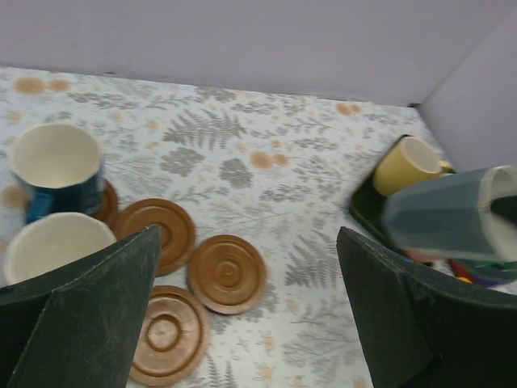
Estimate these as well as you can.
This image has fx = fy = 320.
How far do I need to slide sideways to line up with the grey-blue cup @ (440, 217)? Right 17.0 cm.
How far apart sideways are the gripper tips and the blue cup @ (56, 161), and in what direction? Left 21.8 cm.
How deep is the grey-blue cup @ (440, 217) relative to the fingertips, in the gripper's pointing direction? 8.5 cm.
What advance is still needed to bring the fingertips level with the blue cup @ (56, 161)? 17.2 cm.
